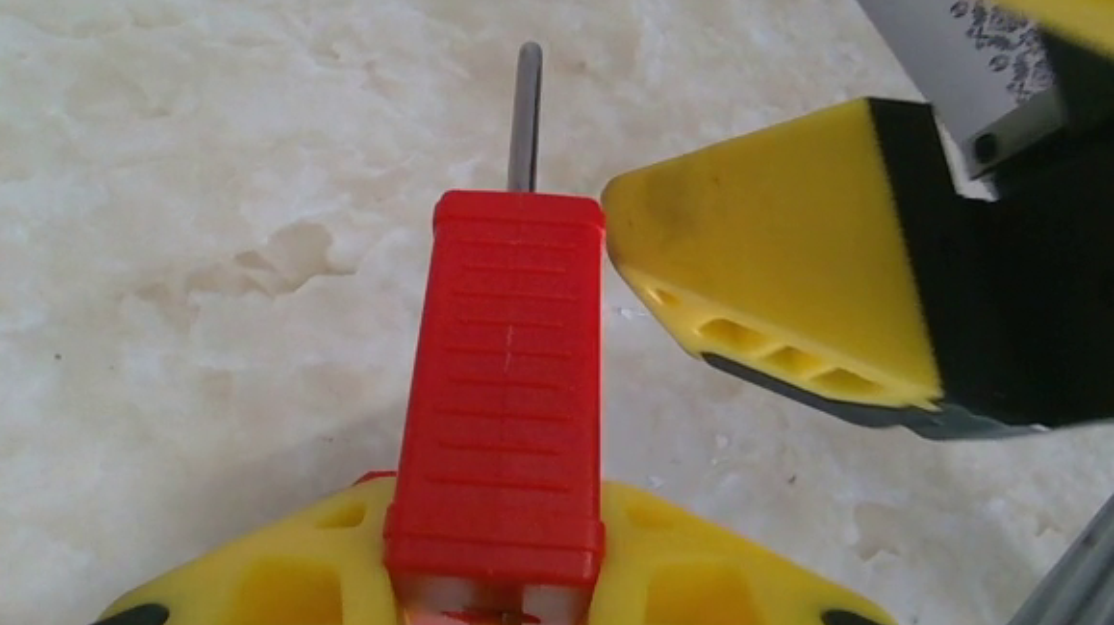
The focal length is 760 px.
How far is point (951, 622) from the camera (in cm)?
36.6
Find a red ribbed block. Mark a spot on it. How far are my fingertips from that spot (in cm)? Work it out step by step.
Where the fingertips would meet: pixel (492, 528), depth ≈ 9.4 cm
Red ribbed block: pixel (495, 529), depth ≈ 6.9 cm
Ahead = object depth - fingertip depth = 6.9 - 9.4 = -2.5 cm
Right of the fingertips ≈ 0.0 cm
Down from the fingertips ≈ -0.9 cm
Straight-line distance = √(ahead² + right² + down²) = √((-2.5)² + 0.0² + (-0.9)²) = 2.7 cm
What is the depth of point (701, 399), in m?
0.36
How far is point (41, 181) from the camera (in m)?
0.26
